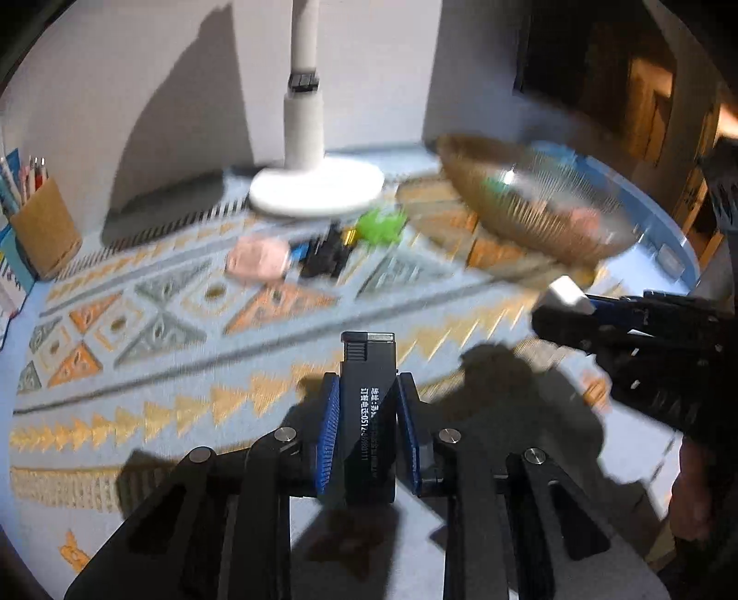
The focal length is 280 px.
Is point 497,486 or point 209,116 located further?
point 209,116

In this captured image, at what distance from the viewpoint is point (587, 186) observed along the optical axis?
0.955 feet

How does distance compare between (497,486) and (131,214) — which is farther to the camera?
(131,214)

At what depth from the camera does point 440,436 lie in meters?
0.08

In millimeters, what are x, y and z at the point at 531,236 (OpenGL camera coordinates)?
(142, 61, -208)

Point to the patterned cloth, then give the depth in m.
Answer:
(152, 323), 0.176 m

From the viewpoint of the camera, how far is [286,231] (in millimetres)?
256

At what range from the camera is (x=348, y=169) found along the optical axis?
1.053 feet

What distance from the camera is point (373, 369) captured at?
12.4 cm

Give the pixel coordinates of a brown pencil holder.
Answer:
(44,231)

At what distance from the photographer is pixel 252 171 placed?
1.131ft

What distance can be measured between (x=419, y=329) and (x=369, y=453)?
3.99 inches

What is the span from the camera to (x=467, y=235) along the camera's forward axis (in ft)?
0.89

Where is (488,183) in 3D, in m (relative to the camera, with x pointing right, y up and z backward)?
(0.100, 0.101, -0.199)

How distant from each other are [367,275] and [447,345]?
0.08 m

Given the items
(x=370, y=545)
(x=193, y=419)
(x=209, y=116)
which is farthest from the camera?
(x=209, y=116)

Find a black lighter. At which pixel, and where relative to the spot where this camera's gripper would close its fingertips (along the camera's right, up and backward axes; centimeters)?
(369,397), offset (0.2, -0.4, 1.3)

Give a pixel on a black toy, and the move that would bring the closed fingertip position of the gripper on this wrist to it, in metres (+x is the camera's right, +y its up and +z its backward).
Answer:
[325,256], offset (-0.029, 0.073, -0.076)

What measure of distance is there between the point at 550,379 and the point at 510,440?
59 mm

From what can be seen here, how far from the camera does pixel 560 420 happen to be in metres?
0.14

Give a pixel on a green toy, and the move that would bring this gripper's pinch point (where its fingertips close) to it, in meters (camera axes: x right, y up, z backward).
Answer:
[381,226], offset (0.014, 0.107, -0.113)

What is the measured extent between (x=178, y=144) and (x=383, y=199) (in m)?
0.29
